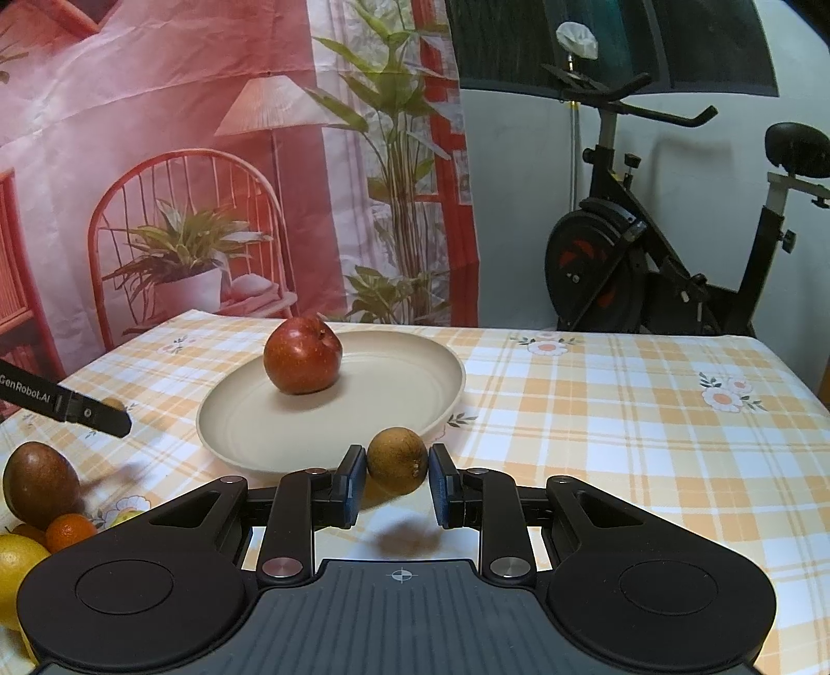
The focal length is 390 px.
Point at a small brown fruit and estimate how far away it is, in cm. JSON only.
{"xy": [397, 460], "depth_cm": 13.6}
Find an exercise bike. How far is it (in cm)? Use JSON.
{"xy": [669, 270], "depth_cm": 70.8}
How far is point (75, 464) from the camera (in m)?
0.25
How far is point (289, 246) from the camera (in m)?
0.76
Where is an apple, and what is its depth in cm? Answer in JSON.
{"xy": [302, 354], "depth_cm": 28.2}
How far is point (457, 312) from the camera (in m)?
1.04
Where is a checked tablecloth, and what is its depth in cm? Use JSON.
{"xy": [649, 416], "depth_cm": 22.6}
